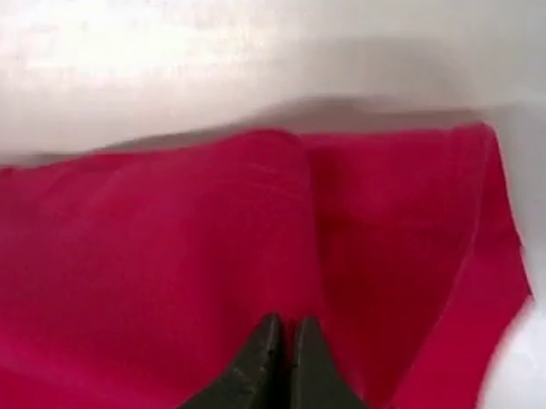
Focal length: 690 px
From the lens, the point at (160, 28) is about 24.9 cm away.
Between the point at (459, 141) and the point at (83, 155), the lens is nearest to the point at (459, 141).
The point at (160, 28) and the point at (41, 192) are 7.4 cm apart.
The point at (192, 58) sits 25.0 cm from the camera.
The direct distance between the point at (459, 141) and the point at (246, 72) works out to 7.9 cm.
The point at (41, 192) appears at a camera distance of 25.9 cm.
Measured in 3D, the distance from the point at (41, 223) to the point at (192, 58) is 7.9 cm.
